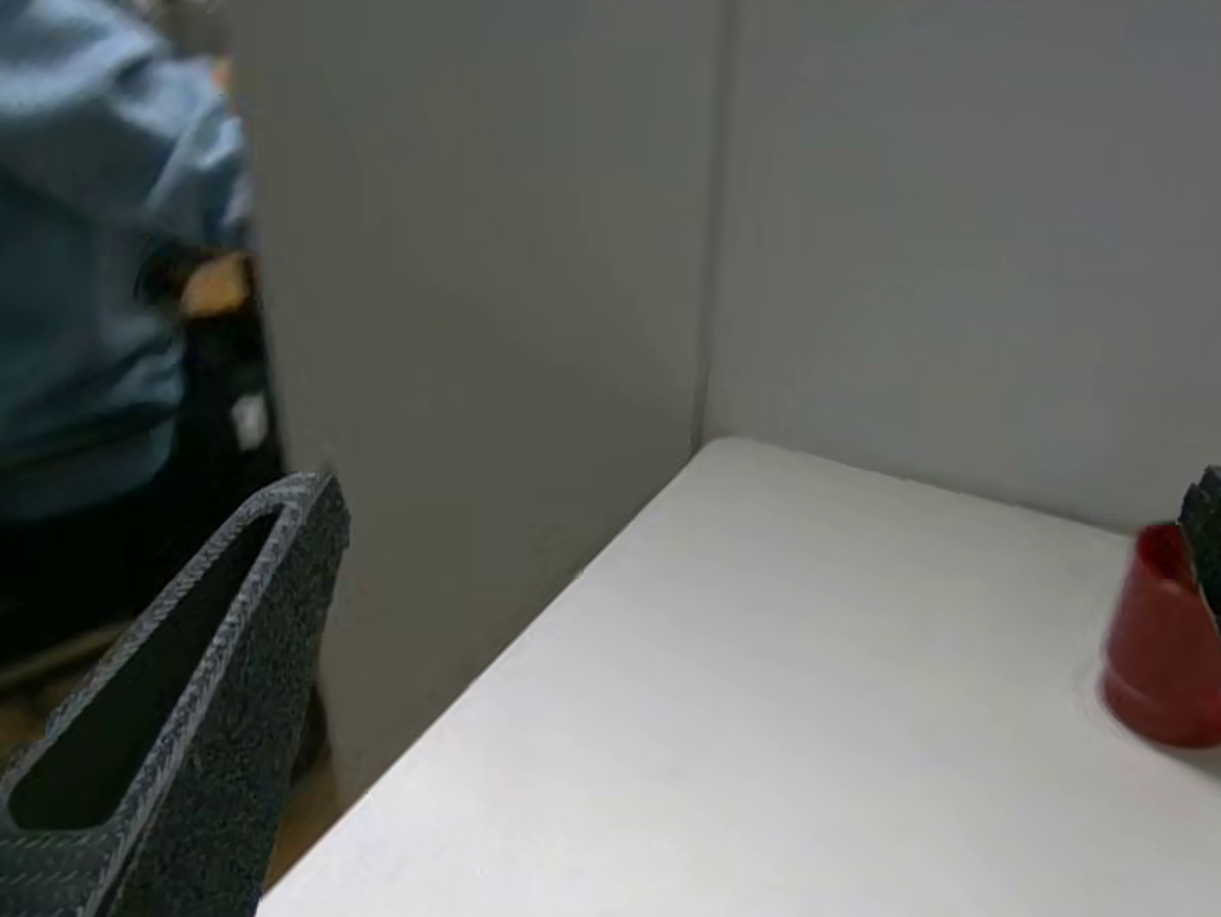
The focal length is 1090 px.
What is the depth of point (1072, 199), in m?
0.635
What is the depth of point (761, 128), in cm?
68.7
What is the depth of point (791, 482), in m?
0.750
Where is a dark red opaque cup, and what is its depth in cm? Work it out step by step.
Pixel: (1173, 695)
Opposite edges: (1126, 576), (1193, 747)
Size in pixels = √((1193 - 1126)² + (747 - 576)²) = 184 px
Physical size ≈ 9.4 cm
Distance = focal length · physical size / size in pixels = 1090 · 9.4 / 184 = 55.7 cm
